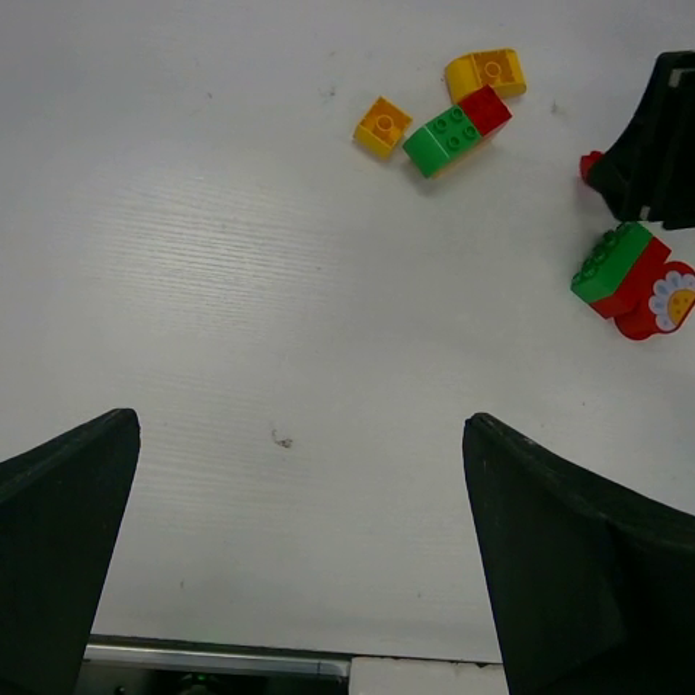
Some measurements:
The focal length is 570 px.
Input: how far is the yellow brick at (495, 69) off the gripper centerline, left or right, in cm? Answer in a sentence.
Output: With respect to the gripper tips, the lateral displacement of the yellow brick at (495, 69) is 14.5cm right.
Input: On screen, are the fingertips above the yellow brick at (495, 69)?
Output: No.
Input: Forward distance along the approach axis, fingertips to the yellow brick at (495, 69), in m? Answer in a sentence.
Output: In the gripper's forward direction, the gap from the tips to the yellow brick at (495, 69) measures 0.380m.
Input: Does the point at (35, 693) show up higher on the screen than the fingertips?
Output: No.
